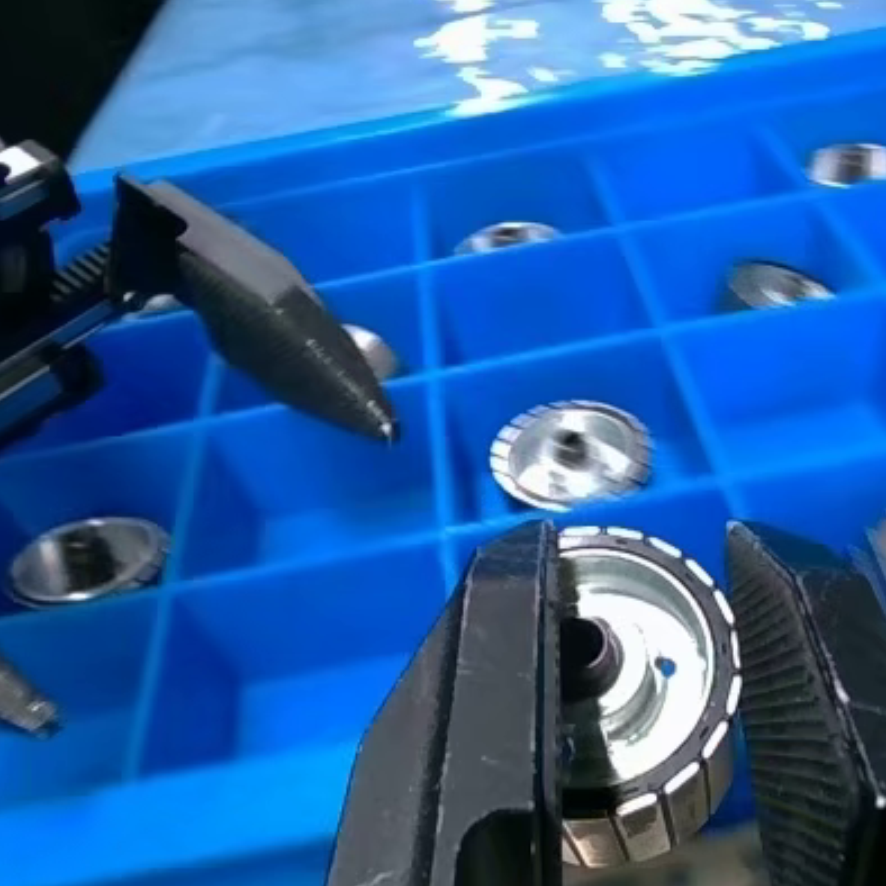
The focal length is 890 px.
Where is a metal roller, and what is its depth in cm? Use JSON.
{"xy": [630, 693], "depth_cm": 9.3}
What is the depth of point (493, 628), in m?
0.07
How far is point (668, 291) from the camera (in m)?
0.24
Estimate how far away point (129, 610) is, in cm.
17.3
